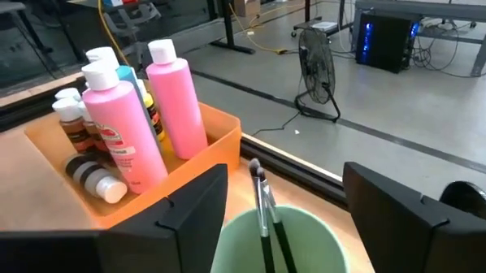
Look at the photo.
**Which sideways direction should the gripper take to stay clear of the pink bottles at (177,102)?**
Right

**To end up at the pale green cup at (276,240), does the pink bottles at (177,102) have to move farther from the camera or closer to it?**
Closer

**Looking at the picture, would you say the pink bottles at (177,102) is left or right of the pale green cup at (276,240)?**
Left

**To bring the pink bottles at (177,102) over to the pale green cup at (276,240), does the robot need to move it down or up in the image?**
Down

